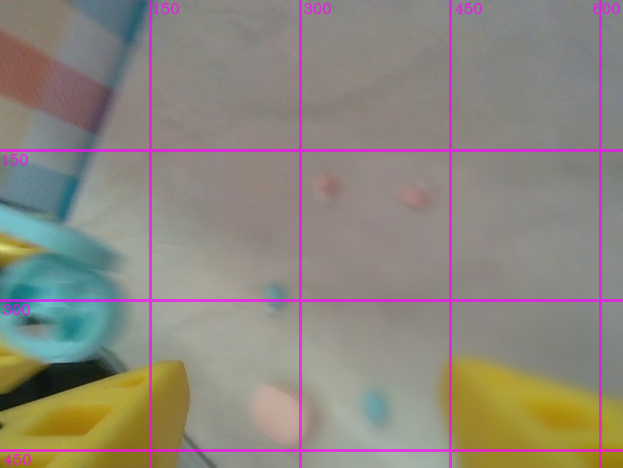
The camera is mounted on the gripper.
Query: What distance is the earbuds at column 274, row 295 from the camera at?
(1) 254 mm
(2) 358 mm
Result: (2)
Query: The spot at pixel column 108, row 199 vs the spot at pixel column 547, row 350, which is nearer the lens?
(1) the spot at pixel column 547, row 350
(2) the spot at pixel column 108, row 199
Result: (1)
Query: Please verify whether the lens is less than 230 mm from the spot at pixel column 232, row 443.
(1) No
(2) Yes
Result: (1)
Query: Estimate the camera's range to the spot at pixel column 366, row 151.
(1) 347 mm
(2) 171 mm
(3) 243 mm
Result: (1)
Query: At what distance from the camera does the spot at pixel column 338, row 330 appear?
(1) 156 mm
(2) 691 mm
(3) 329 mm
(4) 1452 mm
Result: (3)
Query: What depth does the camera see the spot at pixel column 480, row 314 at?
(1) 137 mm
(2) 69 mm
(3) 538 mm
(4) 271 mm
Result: (4)
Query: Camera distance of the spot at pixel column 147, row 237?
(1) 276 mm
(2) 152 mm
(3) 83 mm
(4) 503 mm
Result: (4)
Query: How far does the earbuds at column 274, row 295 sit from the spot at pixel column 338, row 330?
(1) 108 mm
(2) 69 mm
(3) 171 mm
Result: (2)
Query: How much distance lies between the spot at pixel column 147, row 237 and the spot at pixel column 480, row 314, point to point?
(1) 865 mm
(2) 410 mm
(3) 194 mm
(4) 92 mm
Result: (2)
